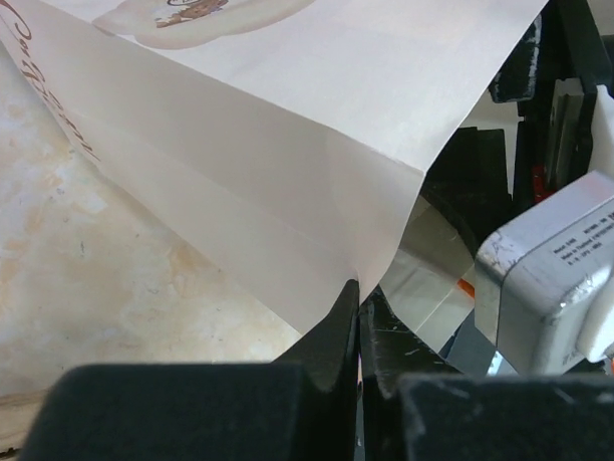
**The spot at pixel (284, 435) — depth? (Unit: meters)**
Estimated at 0.031 meters.

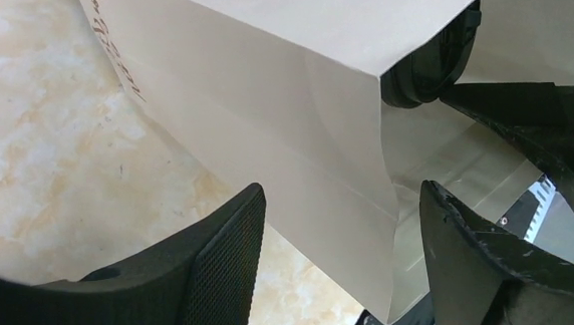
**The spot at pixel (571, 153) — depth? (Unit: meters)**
Estimated at 0.182 meters.

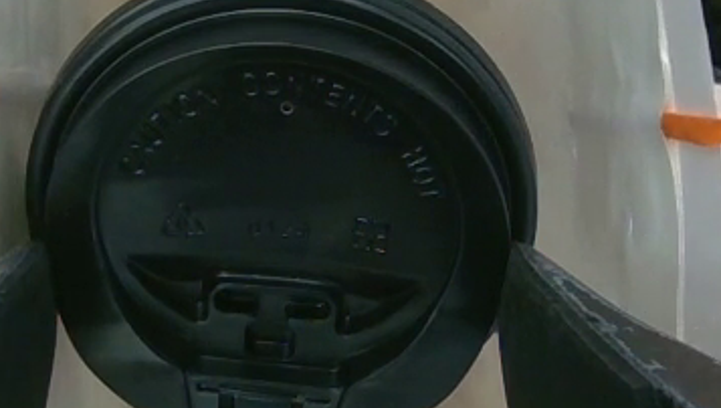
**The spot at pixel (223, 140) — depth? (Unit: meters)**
Estimated at 0.132 meters.

